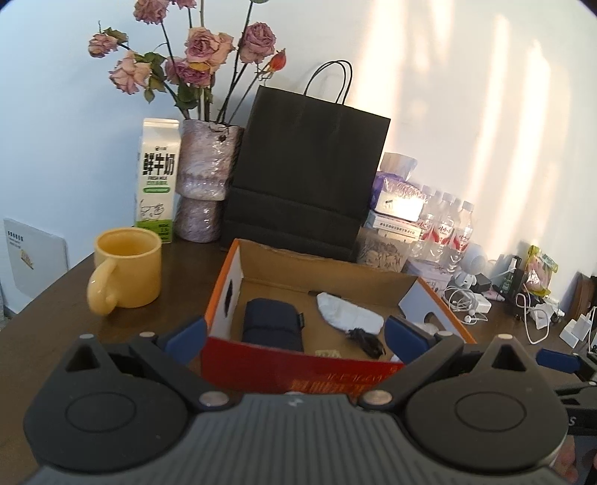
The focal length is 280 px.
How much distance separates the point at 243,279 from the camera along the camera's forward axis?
1.481ft

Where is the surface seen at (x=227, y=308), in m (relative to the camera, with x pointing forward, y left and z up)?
(0.325, 0.084, -0.072)

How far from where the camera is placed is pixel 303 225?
532mm

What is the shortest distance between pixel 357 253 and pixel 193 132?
0.399 m

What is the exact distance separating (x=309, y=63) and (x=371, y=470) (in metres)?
0.650

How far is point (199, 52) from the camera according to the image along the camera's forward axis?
323 mm

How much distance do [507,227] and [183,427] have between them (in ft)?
2.938

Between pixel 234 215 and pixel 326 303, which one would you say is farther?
pixel 234 215

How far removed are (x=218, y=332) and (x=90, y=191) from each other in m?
0.650

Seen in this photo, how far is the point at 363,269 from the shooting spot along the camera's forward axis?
460 mm

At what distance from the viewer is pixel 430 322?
15.67 inches

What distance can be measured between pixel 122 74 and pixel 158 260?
304mm

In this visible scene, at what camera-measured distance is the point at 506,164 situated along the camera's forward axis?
0.585 metres

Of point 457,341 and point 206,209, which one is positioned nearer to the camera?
point 457,341

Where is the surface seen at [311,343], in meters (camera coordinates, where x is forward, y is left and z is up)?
(0.353, -0.020, -0.124)

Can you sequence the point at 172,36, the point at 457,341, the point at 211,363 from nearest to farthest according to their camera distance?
the point at 457,341, the point at 211,363, the point at 172,36

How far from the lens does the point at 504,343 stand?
0.248 feet

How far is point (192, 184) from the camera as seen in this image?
0.485m

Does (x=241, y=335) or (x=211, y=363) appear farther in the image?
(x=241, y=335)

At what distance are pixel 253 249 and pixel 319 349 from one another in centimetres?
18.4

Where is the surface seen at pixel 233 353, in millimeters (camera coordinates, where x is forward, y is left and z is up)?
(226, 55, -91)

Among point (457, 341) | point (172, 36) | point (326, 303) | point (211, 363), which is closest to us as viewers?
point (457, 341)

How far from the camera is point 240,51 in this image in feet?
1.169
